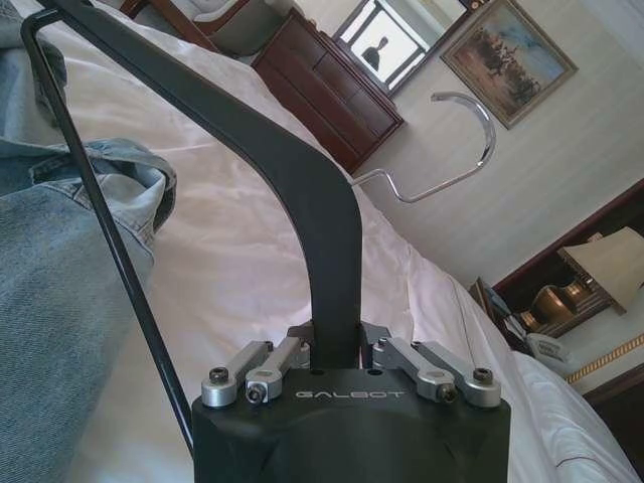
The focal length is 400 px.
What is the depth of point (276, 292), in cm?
63.6
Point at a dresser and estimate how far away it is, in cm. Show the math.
Location: (305, 69)
Edge pixels: (274, 38), (378, 146)
Size in the image = √((378 − 274)² + (146 − 38)²) = 150 px
Actual size ≈ 114.5 cm
Distance = focal length × actual size / size in the image = 400 × 114.5 / 150 = 305.3 cm
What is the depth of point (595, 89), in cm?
298.8
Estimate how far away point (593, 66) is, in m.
2.952
